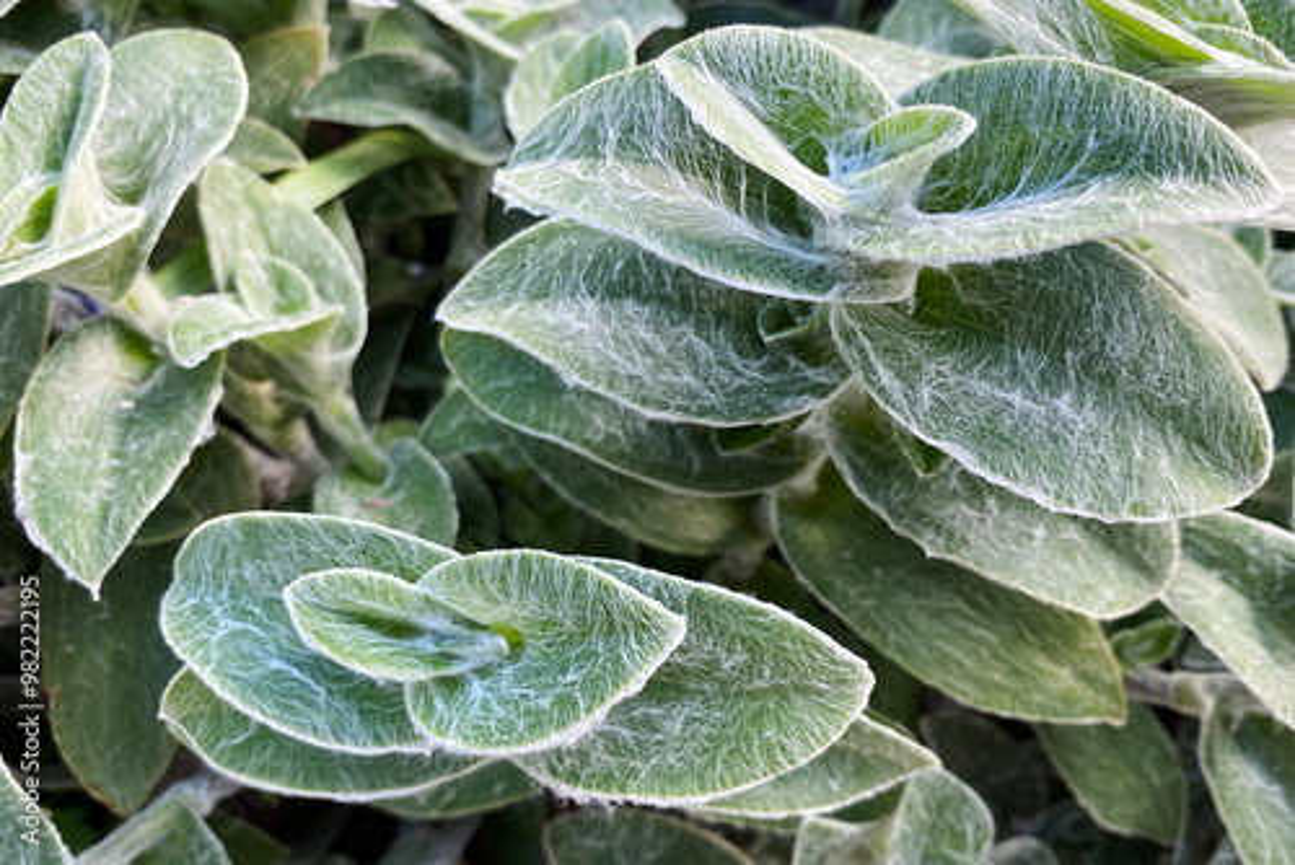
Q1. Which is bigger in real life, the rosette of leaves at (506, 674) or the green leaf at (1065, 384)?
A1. When sizing up the rosette of leaves at (506, 674) and the green leaf at (1065, 384), the larger one is the rosette of leaves.

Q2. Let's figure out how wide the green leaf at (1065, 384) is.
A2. A grasp on the green leaf at (1065, 384) requires a jaw opening of about 27 mm.

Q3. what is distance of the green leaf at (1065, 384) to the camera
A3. The green leaf at (1065, 384) appears at a camera distance of 186 mm.

